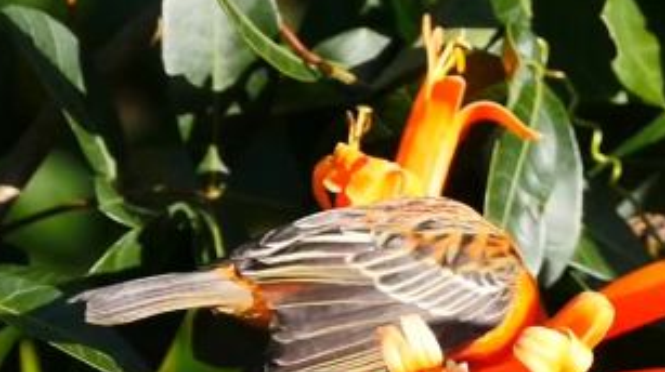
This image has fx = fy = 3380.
(1) Quick one: depth of the orange flower located at (416, 139) in meters? Tell me briefly.
Solution: About 0.756 m.
(2) Need depth of the spot at pixel (384, 368) from the camera. Report lengths in meters. Tell me briefly.
Solution: It's roughly 0.705 m from the lens.
(3) Give the depth of the spot at pixel (549, 145) relative to the camera. Report lengths in meters. Tell me briefly.
Solution: It's about 0.777 m away.
(4) please estimate depth for the spot at pixel (546, 342)
Report lengths in meters. Tell me briefly.
Solution: That's 0.689 m.
(5) From the camera's point of view, is the spot at pixel (518, 171) more than 1 m away?
Solution: No
